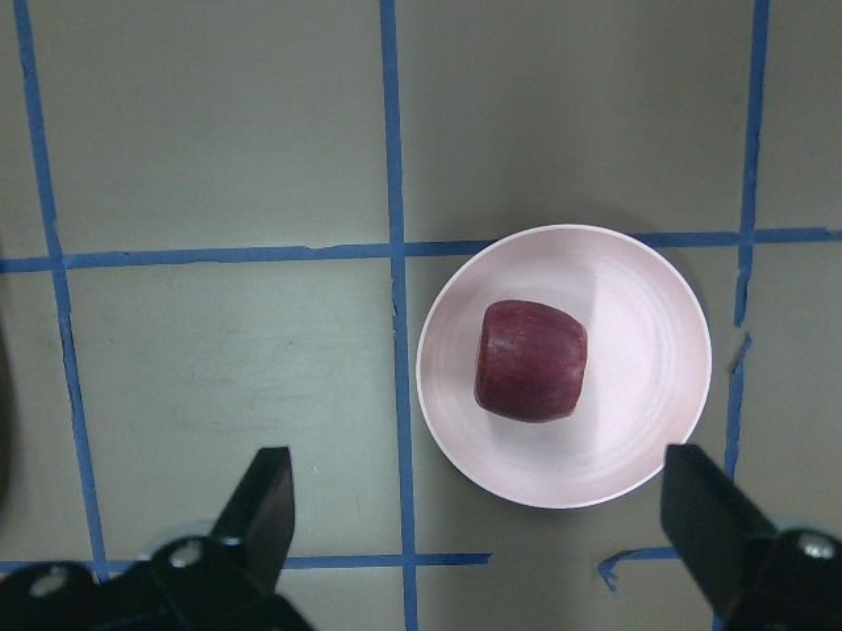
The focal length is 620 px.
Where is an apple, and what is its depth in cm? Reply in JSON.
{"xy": [533, 345], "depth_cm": 35.9}
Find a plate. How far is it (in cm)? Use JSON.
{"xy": [647, 373], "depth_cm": 43.8}
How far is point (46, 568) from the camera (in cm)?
9.7
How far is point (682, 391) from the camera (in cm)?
42.6
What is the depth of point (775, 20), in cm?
39.7
